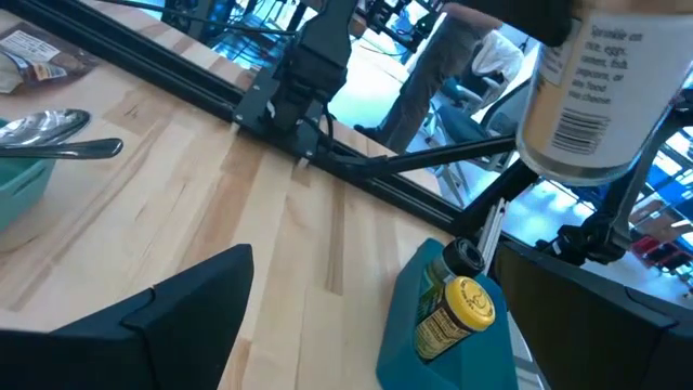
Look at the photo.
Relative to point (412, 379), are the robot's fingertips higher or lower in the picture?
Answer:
Higher
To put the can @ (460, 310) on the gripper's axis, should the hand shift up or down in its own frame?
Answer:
Down
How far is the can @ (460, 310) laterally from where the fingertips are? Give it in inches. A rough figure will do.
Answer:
Right by 3 in
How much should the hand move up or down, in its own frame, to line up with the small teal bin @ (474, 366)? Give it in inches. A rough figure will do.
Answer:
Down by 10 in
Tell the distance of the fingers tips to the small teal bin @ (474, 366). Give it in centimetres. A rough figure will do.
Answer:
35 cm
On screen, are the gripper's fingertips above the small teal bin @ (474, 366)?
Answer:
Yes
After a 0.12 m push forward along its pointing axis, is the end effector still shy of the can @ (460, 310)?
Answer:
Yes
